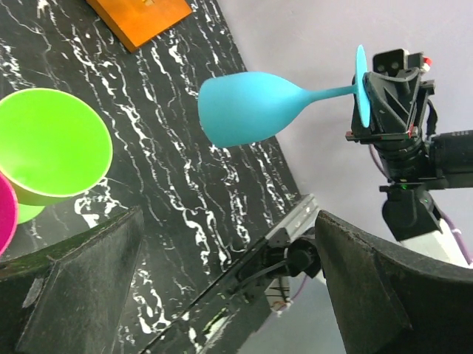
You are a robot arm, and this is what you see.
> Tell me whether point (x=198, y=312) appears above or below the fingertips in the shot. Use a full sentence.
In the shot, point (x=198, y=312) is below the fingertips.
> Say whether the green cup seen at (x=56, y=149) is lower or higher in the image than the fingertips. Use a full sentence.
In the image, the green cup seen at (x=56, y=149) appears higher than the fingertips.
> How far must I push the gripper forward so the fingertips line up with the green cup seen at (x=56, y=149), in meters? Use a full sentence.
Looking down the gripper's axis, the fingertips are behind the green cup seen at (x=56, y=149) by 0.105 meters.
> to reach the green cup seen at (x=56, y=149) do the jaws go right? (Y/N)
N
